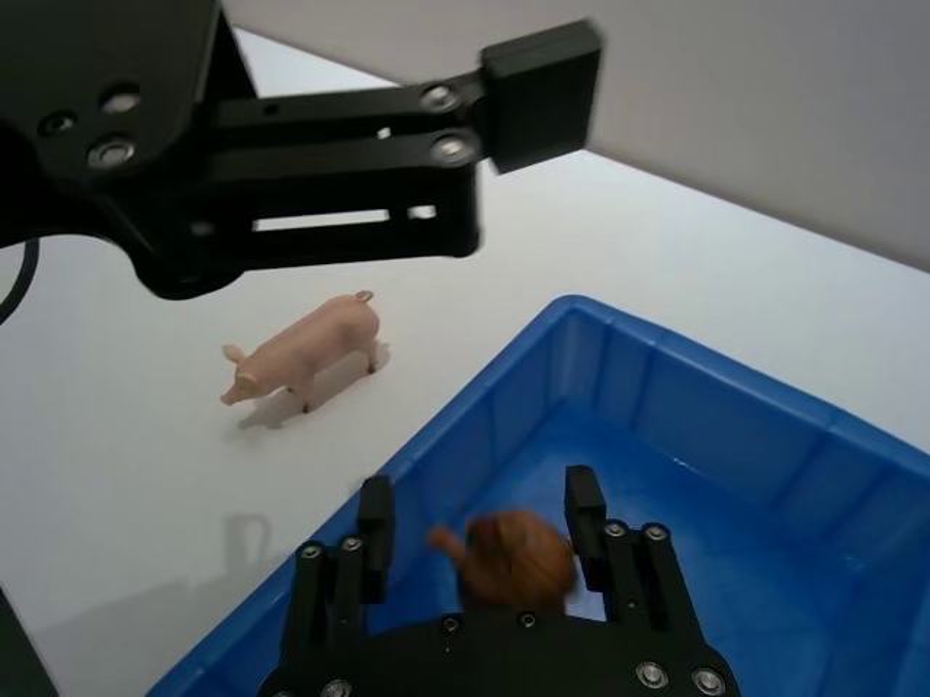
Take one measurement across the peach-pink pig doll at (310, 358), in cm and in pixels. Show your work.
Real span: about 9.2 cm
Opposite edges: (221, 399), (379, 328)
Span in the image = sqrt((379 - 221)^2 + (399 - 328)^2) = 173 px
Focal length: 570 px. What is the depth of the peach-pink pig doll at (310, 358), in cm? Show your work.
Distance from the camera = focal length * real span / span in the image = 570 * 9.2 / 173 = 30.3 cm
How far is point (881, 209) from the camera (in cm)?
38.4
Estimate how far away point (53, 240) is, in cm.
44.9
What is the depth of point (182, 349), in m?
0.366
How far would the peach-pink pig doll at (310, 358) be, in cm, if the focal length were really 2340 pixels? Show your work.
Distance from the camera = focal length * real span / span in the image = 2340 * 9.2 / 173 = 124.4 cm
